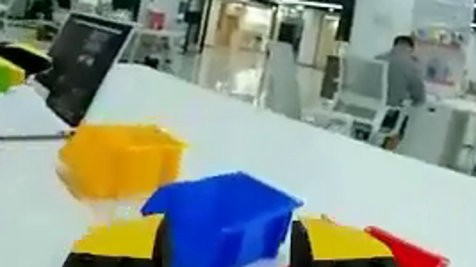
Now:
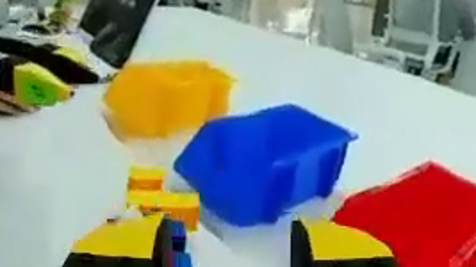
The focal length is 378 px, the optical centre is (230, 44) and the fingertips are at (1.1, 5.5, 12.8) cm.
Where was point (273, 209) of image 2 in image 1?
out of view
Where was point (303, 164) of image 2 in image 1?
[250, 231]
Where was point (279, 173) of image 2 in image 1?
[226, 238]
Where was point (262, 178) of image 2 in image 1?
[212, 242]
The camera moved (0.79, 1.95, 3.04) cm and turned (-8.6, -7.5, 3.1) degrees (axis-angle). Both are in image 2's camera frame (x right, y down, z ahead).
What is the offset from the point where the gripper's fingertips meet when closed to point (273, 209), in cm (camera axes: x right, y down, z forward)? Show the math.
Match in image 1: out of view, so can't triangulate
Estimated depth ~ 34.9 cm
Right of the camera ~ 4.3 cm
Down from the camera ~ 16.4 cm
From the fingertips = (right, down, depth) - fingertips = (4.3, 16.4, 34.9) - (1.1, 5.5, 12.8) = (3.2, 10.9, 22.1) cm
If I closed now, would that point be between the fingertips? no
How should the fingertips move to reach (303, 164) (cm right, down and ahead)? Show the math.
Match in image 1: (250, 231)
Lens distortion: too large to triangulate
Estimated depth ~ 36.5 cm
Right of the camera ~ 7.5 cm
Down from the camera ~ 12.2 cm
From the fingertips = (right, down, depth) - fingertips = (7.5, 12.2, 36.5) - (1.1, 5.5, 12.8) = (6.4, 6.7, 23.7) cm
If I closed now, would that point be between the fingertips? no
